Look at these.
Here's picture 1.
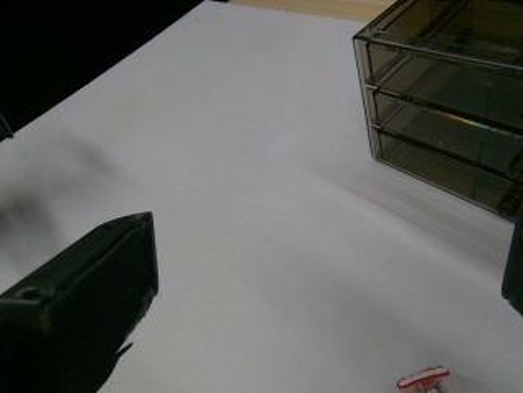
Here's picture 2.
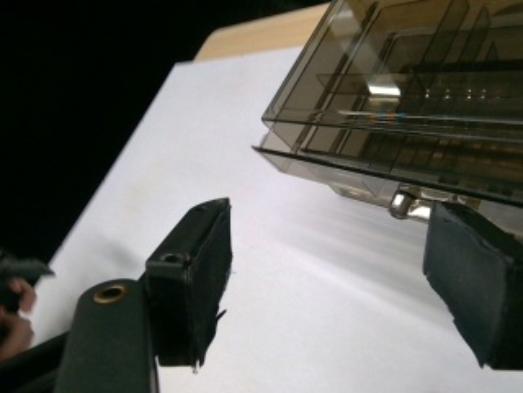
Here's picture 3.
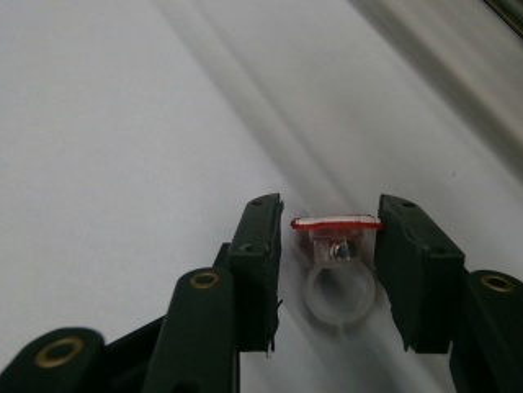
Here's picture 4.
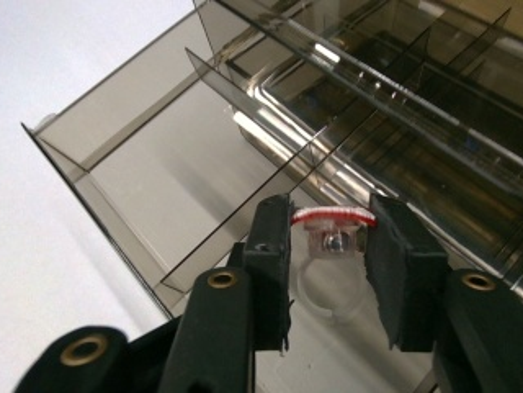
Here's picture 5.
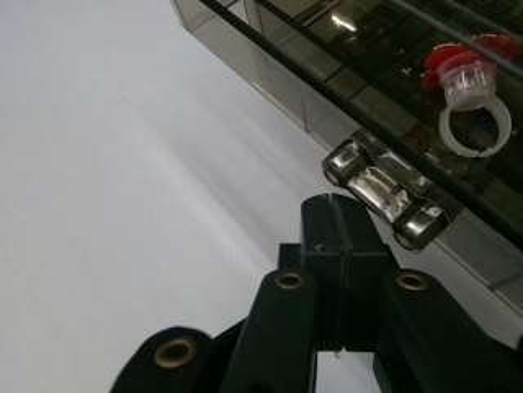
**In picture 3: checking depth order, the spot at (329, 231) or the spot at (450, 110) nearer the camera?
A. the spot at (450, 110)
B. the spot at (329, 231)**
B. the spot at (329, 231)

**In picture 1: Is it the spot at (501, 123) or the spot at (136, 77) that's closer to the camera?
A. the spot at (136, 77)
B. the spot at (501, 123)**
B. the spot at (501, 123)

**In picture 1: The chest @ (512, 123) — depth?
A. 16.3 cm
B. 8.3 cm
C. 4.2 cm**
A. 16.3 cm

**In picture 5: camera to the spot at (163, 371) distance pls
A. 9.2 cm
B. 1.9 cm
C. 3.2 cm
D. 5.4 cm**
D. 5.4 cm

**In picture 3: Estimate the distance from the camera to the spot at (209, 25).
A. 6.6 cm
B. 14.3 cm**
B. 14.3 cm

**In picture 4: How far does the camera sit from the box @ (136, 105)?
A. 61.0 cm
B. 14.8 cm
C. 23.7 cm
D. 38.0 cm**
B. 14.8 cm

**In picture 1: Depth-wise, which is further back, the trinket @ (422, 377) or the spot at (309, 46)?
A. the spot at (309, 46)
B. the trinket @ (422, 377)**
A. the spot at (309, 46)

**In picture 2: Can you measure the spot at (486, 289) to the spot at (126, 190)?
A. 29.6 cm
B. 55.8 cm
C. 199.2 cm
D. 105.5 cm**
B. 55.8 cm

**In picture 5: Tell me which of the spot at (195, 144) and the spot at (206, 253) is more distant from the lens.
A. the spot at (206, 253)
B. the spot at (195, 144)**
B. the spot at (195, 144)

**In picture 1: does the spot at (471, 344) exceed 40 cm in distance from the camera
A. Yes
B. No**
B. No

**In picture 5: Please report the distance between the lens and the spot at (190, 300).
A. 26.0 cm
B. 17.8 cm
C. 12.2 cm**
B. 17.8 cm

